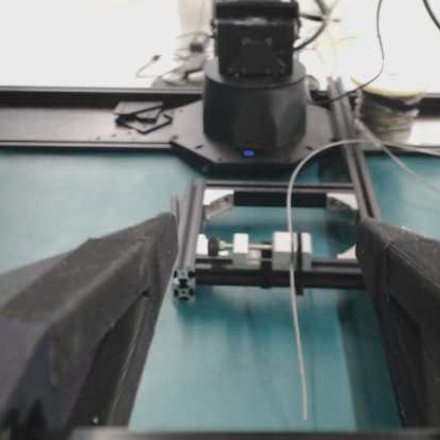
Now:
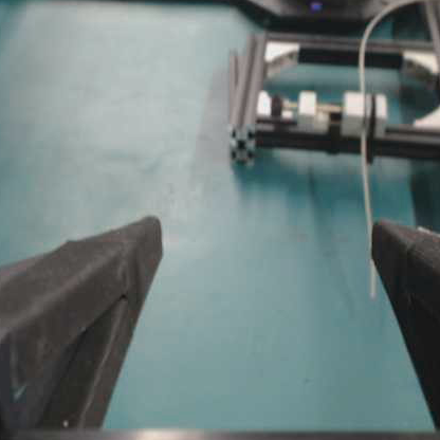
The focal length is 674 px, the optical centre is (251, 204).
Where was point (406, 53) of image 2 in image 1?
[330, 193]
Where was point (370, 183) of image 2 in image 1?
[300, 313]
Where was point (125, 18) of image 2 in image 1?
[74, 170]
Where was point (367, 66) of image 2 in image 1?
[295, 206]
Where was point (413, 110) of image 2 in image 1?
[338, 243]
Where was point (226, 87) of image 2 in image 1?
hidden
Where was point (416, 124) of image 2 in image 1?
[339, 256]
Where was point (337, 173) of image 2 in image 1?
[272, 305]
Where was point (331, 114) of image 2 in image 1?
[262, 251]
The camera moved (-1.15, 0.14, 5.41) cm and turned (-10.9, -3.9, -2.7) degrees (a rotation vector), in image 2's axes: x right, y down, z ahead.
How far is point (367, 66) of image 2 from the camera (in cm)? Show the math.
Same point in image 1: (295, 206)
Lens distortion: small
Corrected for the turn = (295, 206) rotated by (10.9, 3.9, 2.7) degrees = (346, 79)
Parallax in x = 346 - 367 = -21 px
Pixels from centre = 346 - 251 = 95 px
Depth = (focal length × move right - pixels from centre × move ahead) / parallax = (674 × (-1.15) - 95 × 5.41) / (-21) = (-775.1 - 513.95) / (-21) = -1289.05 / (-21) = 61.4 cm
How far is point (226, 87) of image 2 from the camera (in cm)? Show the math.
Same point in image 1: hidden, so can't triangulate
Estimated depth ≈ 61.5 cm
